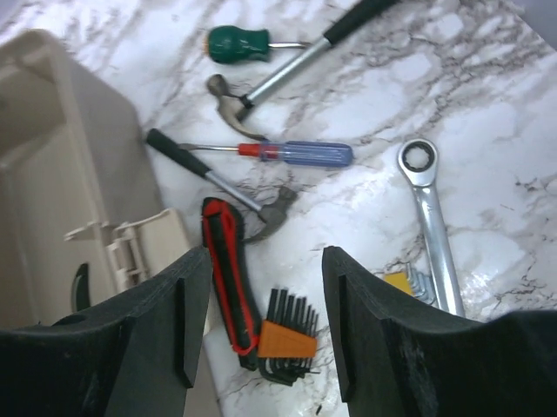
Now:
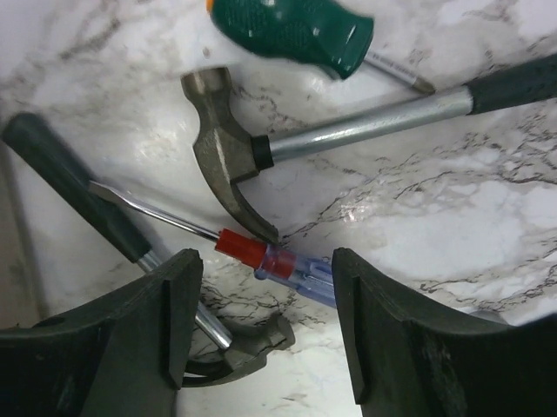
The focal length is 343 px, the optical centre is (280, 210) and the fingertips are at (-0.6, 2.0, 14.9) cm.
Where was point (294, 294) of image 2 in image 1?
[291, 173]
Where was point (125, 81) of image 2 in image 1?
[188, 103]
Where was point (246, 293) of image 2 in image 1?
[265, 183]
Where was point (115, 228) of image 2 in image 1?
[193, 161]
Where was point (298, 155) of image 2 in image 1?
[265, 99]
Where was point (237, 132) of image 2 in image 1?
[232, 95]
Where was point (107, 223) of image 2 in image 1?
[188, 160]
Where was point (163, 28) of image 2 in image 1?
[197, 77]
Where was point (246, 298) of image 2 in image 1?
[266, 185]
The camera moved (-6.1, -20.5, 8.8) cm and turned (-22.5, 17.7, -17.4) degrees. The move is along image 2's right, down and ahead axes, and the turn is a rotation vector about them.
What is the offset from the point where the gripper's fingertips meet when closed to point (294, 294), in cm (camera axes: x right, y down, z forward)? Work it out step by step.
Match in image 1: (291, 173)
Lens distortion: small
With the camera's turn undone = (291, 173) rotated by (22.5, -17.7, 17.4) degrees = (213, 8)
Disparity in y = 8 - 294 = -286 px
Pixels from centre = 8 - 210 = -202 px
Depth = (focal length · move down - pixels from centre · move ahead) / disparity = (343 · (-20.5) - (-202) · 8.8) / (-286) = (-7031.5 - (-1777.6)) / (-286) = -5253.9 / (-286) = 18.4 cm
Right of the camera = (x - centre x) · depth / focal length = (294 - 280) · 18.4 / 343 = 0.8 cm
Down from the camera = (y - centre y) · depth / focal length = (294 - 210) · 18.4 / 343 = 4.5 cm
Offset = (right, down, depth) - fingertips = (0.8, 4.5, 18.4) - (-0.6, 2.0, 14.9) = (1.4, 2.5, 3.5) cm
Between the fingers? no
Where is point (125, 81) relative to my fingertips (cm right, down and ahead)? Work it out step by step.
Match in image 1: (188, 103)
Lens distortion: small
With the camera's turn undone = (188, 103) rotated by (22.5, -17.7, 17.4) degrees = (95, -167)
Disparity in y = -167 - 81 = -248 px
Pixels from centre = -167 - 210 = -377 px
Depth = (focal length · move down - pixels from centre · move ahead) / disparity = (343 · (-20.5) - (-377) · 8.8) / (-248) = (-7031.5 - (-3317.6)) / (-248) = -3713.9 / (-248) = 15.0 cm
Right of the camera = (x - centre x) · depth / focal length = (125 - 280) · 15.0 / 343 = -6.8 cm
Down from the camera = (y - centre y) · depth / focal length = (81 - 210) · 15.0 / 343 = -5.6 cm
Offset = (right, down, depth) - fingertips = (-6.8, -5.6, 15.0) - (-0.6, 2.0, 14.9) = (-6.2, -7.6, 0.1) cm
Between the fingers? no
